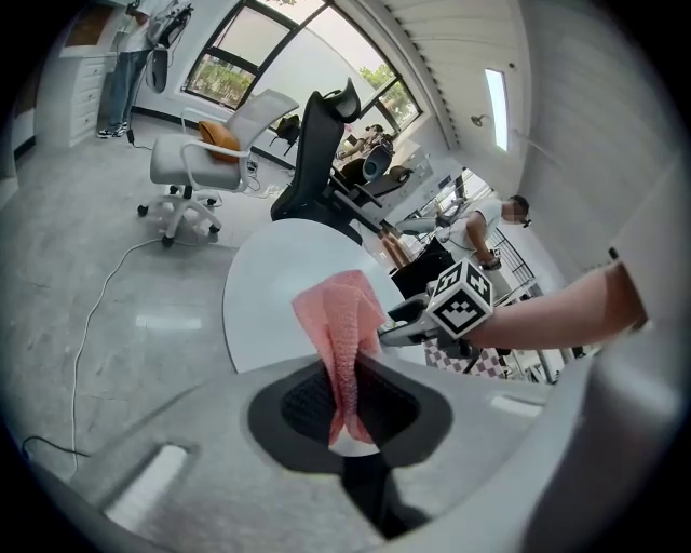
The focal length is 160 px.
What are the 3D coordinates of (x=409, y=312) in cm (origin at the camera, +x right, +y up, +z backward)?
(13.4, -8.4, -32.0)

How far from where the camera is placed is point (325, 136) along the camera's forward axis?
683 mm

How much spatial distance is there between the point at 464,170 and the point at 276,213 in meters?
4.893

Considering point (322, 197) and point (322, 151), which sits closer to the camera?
point (322, 151)

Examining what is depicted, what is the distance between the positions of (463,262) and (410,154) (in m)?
3.318

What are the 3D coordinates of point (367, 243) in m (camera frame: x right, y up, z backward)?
(0.400, 0.513, -2.846)

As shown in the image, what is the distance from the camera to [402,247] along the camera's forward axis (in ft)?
11.156

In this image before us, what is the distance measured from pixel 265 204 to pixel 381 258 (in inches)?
81.37

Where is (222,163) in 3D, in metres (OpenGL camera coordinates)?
(-0.605, 0.541, -0.608)

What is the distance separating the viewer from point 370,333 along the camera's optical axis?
105 mm

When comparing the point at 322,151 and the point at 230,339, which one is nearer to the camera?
the point at 230,339

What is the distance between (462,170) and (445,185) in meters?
0.696

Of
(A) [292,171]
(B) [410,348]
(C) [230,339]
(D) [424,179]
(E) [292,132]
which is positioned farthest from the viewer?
(D) [424,179]

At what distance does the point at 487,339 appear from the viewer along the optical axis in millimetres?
178

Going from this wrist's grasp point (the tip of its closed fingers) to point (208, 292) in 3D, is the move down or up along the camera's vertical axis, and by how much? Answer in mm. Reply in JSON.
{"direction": "down", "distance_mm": 45}

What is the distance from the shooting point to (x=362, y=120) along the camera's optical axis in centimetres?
230.7

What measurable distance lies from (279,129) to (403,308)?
2945 millimetres

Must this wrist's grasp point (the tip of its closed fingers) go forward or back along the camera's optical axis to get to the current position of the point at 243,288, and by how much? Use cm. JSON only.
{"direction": "forward", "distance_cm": 7.8}

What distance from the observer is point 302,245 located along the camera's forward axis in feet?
1.065

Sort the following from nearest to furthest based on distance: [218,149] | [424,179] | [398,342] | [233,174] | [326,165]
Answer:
1. [398,342]
2. [218,149]
3. [233,174]
4. [326,165]
5. [424,179]

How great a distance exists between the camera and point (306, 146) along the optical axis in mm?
580

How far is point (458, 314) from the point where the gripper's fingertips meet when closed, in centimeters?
15.9

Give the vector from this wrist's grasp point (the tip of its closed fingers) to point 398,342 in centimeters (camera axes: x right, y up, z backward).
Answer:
(9.1, -7.6, -16.8)

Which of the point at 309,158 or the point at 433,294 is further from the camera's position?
the point at 309,158

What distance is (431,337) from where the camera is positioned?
0.806ft

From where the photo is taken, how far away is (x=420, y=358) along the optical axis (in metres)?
0.370

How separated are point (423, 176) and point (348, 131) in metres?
1.947
